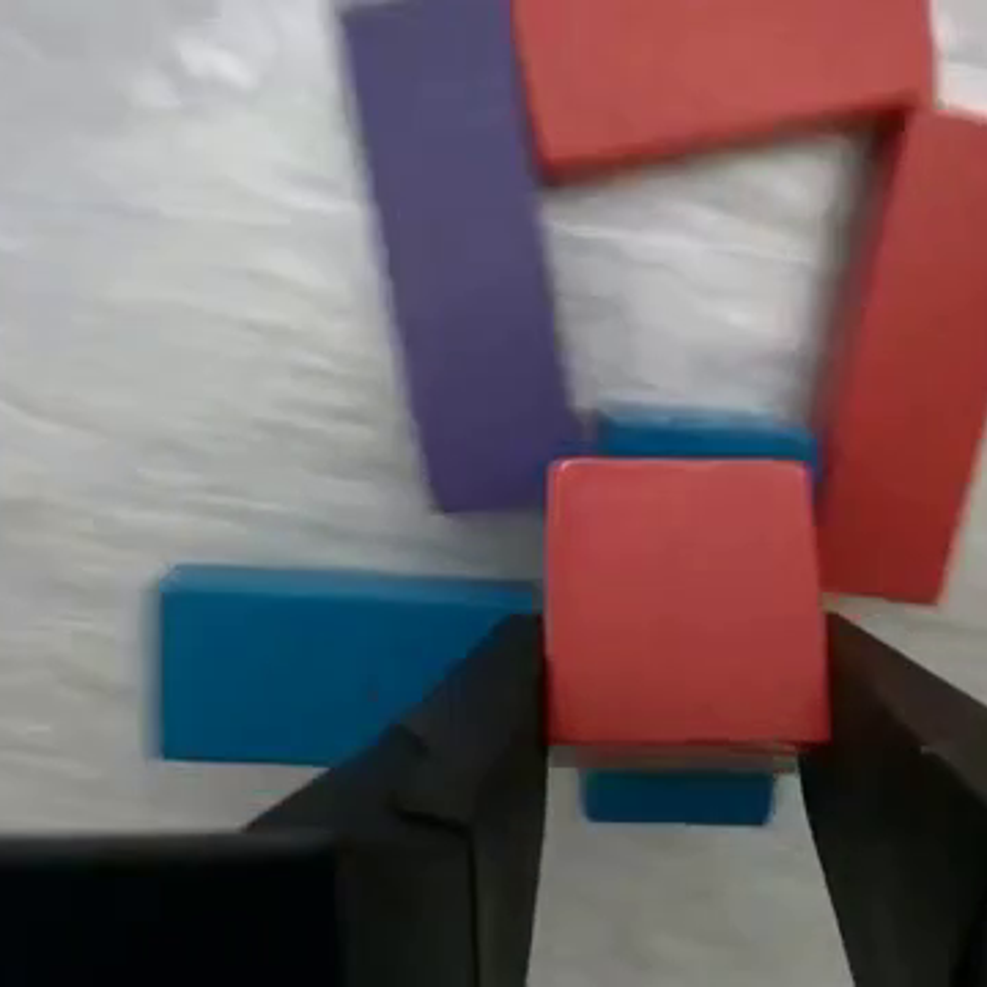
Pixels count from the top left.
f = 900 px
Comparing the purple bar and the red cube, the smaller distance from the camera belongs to the red cube.
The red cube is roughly 1.1 inches across.
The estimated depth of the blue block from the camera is 5.5 inches.
